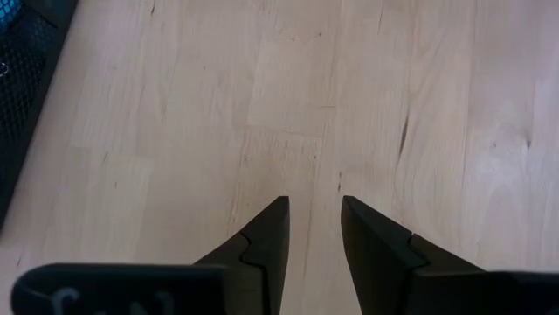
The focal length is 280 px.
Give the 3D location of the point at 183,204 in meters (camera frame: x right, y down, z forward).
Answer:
(-0.055, 0.024, 0.159)

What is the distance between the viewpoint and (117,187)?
0.508 ft

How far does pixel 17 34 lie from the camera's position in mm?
142

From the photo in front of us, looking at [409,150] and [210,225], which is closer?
[210,225]

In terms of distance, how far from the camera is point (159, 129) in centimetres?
16.1

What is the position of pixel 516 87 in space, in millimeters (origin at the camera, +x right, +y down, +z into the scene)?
(164, -52, 195)

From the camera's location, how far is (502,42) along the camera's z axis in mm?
198

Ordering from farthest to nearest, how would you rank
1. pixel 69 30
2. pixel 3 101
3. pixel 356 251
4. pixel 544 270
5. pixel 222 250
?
pixel 544 270
pixel 69 30
pixel 3 101
pixel 356 251
pixel 222 250

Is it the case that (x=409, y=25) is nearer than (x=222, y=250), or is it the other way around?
(x=222, y=250)

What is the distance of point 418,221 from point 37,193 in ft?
0.717

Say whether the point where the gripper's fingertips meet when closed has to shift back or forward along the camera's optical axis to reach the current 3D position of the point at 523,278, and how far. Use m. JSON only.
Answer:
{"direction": "back", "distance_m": 0.074}

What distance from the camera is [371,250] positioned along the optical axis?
7.8cm

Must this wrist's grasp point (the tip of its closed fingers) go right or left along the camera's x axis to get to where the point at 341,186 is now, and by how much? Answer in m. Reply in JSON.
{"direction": "right", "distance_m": 0.026}

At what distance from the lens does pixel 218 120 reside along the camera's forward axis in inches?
6.54

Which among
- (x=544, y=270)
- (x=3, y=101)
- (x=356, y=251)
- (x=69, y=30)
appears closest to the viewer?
(x=356, y=251)

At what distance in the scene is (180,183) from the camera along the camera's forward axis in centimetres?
16.0

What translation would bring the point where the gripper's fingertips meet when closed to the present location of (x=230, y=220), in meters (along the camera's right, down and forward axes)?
(-0.040, 0.014, 0.051)

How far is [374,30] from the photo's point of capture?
0.186m

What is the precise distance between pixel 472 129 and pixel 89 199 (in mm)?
238

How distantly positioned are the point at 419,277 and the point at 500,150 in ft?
0.593

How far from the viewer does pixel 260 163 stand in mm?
167

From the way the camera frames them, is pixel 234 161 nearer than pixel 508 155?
Yes

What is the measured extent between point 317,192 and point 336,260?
0.042 meters

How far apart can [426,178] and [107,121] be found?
0.194m

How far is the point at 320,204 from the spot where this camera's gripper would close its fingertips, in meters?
0.061

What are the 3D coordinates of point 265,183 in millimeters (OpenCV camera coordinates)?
(-10, 13, 166)

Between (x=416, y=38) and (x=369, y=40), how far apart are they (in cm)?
3.3
